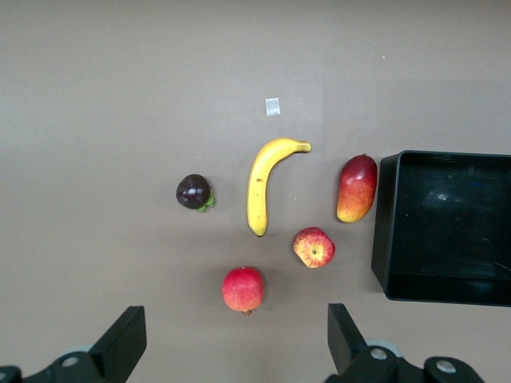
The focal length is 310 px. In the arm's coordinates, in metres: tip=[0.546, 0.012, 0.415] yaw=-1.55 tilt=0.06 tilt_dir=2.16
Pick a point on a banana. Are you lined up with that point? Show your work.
Banana: pixel (259, 187)
Going straight down, the gripper lands at: (262, 204)
Error right in the picture ~ -0.004 m
Error up in the picture ~ 0.029 m
Picture right, in the arm's axes = (cos(yaw), sin(yaw)) = (cos(-1.55), sin(-1.55)) = (0.021, -1.000)
Picture up, in the arm's axes = (-sin(yaw), cos(yaw)) = (1.000, 0.021)
Move = error right * picture right + error up * picture up = -0.004 * (0.021, -1.000) + 0.029 * (1.000, 0.021) = (0.029, 0.005) m
Target = tip + move = (0.546, 0.012) + (0.029, 0.005) = (0.575, 0.017) m
Distance to move = sqrt(0.029**2 + 0.005**2) = 0.029 m
Lined up (within 0.02 m)? 0.029 >= 0.02, so no
